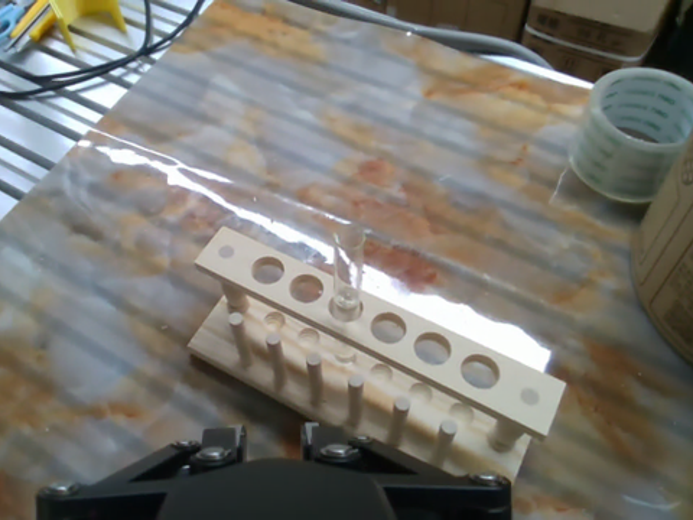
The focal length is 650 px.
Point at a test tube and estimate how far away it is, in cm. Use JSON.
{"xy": [342, 308], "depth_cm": 39.3}
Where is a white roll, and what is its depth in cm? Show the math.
Pixel: (647, 103)
Opposite edges: (600, 193), (661, 71)
Size in the image = √((661 - 600)² + (193 - 71)²) = 136 px
Actual size ≈ 11.0 cm
Distance = focal length × actual size / size in the image = 650 × 11.0 / 136 = 52.6 cm
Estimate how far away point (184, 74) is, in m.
0.666
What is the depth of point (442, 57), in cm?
65.7
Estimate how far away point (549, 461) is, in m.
0.427
